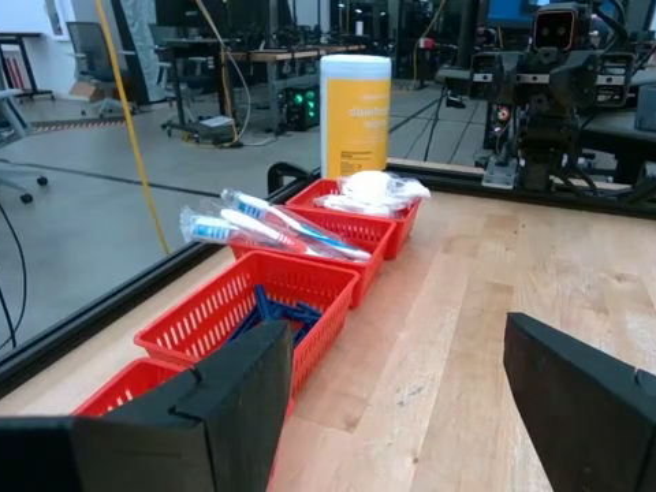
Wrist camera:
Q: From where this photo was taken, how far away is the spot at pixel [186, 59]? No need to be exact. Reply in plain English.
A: The distance between the lens and the spot at pixel [186, 59] is 4.5 m.
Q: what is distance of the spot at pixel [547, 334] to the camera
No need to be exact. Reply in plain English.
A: From the viewpoint of this photo, the spot at pixel [547, 334] is 0.1 m away.
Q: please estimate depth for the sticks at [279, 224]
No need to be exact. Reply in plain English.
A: Measured from the camera, the sticks at [279, 224] is 0.5 m away.
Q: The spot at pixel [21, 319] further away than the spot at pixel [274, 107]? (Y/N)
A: N
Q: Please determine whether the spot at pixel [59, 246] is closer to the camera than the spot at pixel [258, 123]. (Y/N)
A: Y
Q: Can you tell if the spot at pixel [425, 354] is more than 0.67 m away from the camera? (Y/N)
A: N
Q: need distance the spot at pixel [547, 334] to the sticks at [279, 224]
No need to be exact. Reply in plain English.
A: The segment joining the spot at pixel [547, 334] and the sticks at [279, 224] has a length of 0.4 m.
